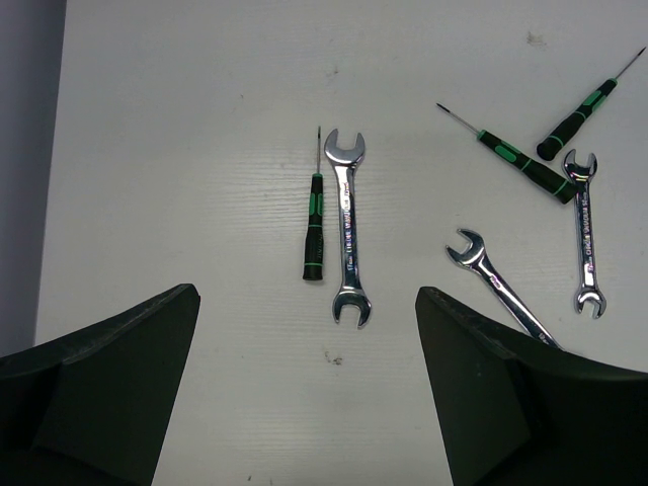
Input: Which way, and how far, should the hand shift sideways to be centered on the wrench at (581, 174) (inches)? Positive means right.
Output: 9.4
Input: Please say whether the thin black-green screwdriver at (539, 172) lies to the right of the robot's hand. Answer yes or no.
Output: Yes.
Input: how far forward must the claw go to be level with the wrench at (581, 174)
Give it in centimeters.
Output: 19.3
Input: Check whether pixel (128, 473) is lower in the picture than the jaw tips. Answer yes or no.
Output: Yes.
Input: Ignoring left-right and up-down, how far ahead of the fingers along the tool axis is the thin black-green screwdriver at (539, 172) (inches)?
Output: 7.4
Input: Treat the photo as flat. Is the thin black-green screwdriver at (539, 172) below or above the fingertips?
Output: Above.
